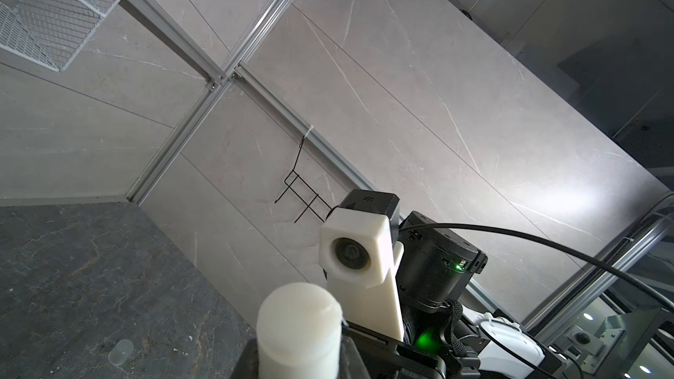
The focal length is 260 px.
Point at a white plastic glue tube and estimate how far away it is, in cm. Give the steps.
Position in the image: (299, 330)
Edges: (258, 368), (338, 368)
Apparent size = 338 - 258 = 80 px
Physical size ≈ 2.1 cm
Distance from the camera = focal length × physical size / apparent size = 260 × 2.1 / 80 = 6.8 cm
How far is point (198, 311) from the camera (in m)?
0.615
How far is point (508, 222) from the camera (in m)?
0.662
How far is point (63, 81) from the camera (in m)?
0.442
